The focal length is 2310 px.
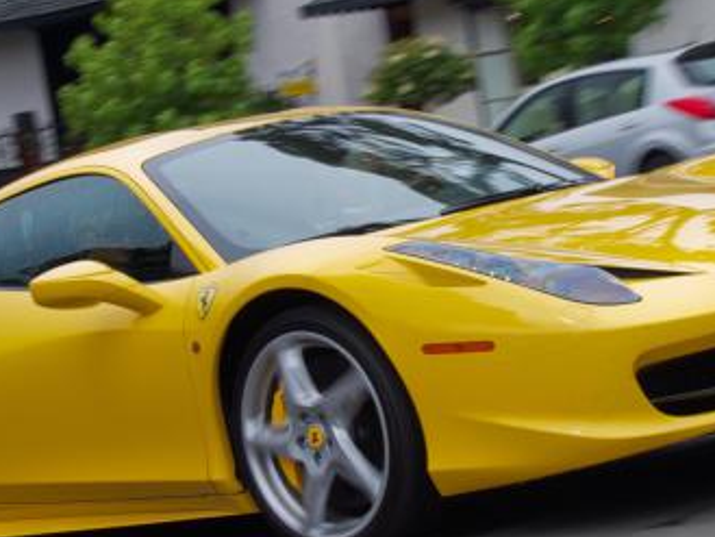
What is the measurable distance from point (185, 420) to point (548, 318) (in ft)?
3.88

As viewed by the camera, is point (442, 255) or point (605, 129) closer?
point (442, 255)

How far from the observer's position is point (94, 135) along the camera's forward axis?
2637 cm

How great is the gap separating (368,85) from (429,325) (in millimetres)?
27665

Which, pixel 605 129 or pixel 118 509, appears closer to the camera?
pixel 118 509

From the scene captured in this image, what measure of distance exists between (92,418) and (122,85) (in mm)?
19850

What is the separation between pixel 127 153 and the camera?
22.6ft

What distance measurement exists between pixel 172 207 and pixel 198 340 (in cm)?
54

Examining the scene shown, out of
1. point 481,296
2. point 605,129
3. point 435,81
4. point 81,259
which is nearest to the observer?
point 481,296

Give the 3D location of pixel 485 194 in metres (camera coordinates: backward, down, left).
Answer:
(-6.74, -0.22, -0.37)

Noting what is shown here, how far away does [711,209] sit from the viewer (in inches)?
248

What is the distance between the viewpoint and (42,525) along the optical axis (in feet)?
22.3

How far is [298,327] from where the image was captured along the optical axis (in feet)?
19.4

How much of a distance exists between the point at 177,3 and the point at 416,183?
1991 cm

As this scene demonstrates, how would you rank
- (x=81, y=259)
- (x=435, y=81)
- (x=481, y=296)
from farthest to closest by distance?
1. (x=435, y=81)
2. (x=81, y=259)
3. (x=481, y=296)

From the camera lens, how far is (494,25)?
31.8 meters

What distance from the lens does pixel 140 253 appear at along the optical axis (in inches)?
259

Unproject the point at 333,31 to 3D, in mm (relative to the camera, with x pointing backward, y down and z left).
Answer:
(-34770, -3574, 360)

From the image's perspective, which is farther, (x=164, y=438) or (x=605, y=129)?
(x=605, y=129)

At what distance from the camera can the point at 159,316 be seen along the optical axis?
6.28 meters

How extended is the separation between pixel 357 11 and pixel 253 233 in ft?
92.0

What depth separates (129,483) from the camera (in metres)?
6.44

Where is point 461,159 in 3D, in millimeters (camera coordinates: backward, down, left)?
(-7058, -332, -319)
